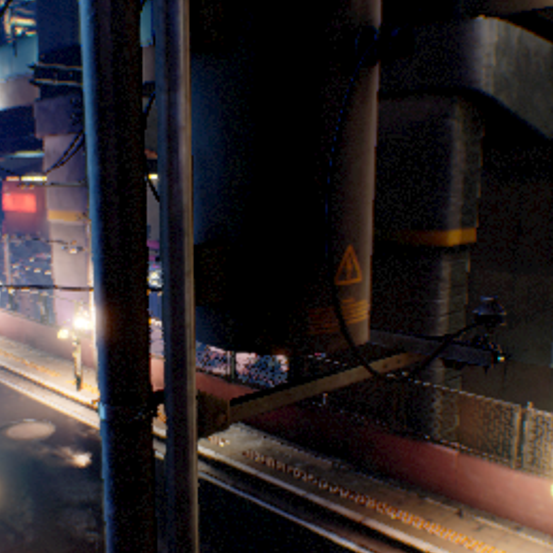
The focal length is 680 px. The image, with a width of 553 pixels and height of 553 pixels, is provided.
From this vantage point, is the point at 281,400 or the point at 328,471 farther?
the point at 328,471

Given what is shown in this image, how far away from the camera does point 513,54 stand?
15.2 m

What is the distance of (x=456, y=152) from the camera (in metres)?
15.0

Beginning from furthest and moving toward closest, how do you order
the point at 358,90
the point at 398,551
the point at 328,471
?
1. the point at 328,471
2. the point at 398,551
3. the point at 358,90

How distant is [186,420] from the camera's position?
2.52m

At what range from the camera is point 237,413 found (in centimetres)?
297

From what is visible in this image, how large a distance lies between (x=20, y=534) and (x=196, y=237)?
11.3 metres

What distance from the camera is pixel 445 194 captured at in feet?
49.4

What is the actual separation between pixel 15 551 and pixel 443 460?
8.30 metres

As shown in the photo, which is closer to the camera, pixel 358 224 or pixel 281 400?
pixel 358 224

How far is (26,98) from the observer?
2791cm

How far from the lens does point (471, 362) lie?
145 inches

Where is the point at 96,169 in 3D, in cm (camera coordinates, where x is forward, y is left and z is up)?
(235, 64, 37)

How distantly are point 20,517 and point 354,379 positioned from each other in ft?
37.2

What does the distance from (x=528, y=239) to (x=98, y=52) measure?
75.9 feet

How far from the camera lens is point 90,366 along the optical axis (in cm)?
2233

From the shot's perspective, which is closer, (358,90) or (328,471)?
(358,90)

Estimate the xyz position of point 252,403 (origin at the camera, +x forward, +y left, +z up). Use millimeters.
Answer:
(3039, 124, -580)

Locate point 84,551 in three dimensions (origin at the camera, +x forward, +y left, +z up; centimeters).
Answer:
(1150, 347, -495)

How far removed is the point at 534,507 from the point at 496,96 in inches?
320

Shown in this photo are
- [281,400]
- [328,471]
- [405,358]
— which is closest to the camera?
[281,400]

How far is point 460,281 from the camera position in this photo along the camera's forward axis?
1604 centimetres

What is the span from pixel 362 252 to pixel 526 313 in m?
22.5
